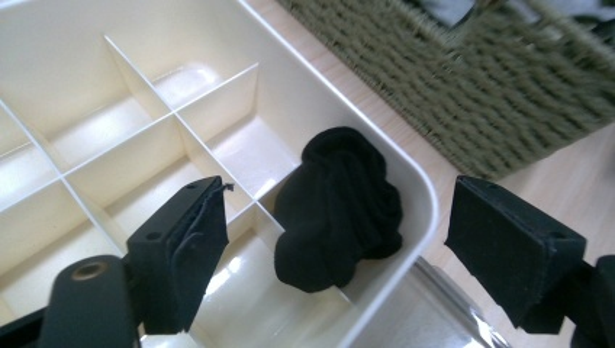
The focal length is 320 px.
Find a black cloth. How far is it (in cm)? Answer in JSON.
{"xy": [338, 212], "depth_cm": 13.3}
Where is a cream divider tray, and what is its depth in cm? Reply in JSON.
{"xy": [148, 83], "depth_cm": 16.6}
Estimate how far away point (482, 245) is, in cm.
8.3
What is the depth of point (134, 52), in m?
0.193
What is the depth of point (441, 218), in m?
0.229
